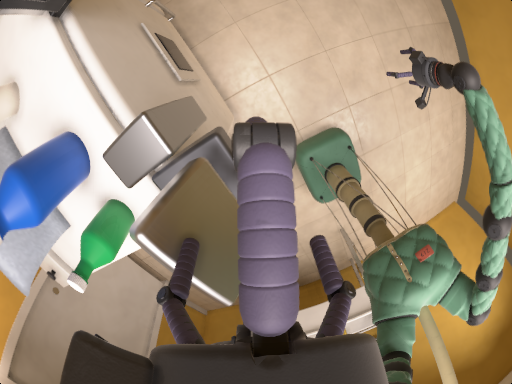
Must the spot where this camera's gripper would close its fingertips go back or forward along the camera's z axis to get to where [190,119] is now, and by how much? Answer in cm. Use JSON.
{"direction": "forward", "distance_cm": 4.7}

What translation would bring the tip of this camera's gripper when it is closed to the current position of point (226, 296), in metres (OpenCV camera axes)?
(-0.029, 0.089, 0.040)

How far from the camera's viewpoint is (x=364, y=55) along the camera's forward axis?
1.01 meters

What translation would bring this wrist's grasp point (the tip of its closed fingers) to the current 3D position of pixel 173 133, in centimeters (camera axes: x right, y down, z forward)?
(-6.3, -6.0, 0.4)

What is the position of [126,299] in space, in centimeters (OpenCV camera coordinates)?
(-152.1, 126.2, 165.0)

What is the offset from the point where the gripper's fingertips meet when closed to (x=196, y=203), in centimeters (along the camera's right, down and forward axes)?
(-5.1, -0.5, 3.0)

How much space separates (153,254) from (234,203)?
0.10 metres

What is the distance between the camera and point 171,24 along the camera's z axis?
826mm

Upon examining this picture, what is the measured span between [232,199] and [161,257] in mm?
92

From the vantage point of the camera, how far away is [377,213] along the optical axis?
2.695ft

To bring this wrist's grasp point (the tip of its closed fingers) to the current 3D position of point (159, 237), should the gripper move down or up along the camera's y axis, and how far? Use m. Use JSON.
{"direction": "down", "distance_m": 0.019}

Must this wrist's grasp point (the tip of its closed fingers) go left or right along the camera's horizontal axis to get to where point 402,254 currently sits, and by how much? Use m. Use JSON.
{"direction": "right", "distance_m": 0.505}

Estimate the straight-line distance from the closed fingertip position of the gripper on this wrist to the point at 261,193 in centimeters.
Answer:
9.1

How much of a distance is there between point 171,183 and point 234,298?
0.13 m

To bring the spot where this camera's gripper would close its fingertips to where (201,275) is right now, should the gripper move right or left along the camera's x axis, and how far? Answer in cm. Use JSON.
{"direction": "left", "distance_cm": 4.7}

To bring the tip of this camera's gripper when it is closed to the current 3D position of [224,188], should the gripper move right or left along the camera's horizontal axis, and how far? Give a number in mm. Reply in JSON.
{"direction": "left", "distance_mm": 30}

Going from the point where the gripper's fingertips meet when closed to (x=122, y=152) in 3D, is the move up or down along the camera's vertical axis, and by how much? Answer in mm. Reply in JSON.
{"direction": "up", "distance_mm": 45}

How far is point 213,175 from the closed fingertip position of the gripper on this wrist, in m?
0.07

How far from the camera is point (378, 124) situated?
130.7 cm

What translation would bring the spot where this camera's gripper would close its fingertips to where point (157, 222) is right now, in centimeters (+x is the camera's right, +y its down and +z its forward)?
(-7.3, 0.8, -0.1)
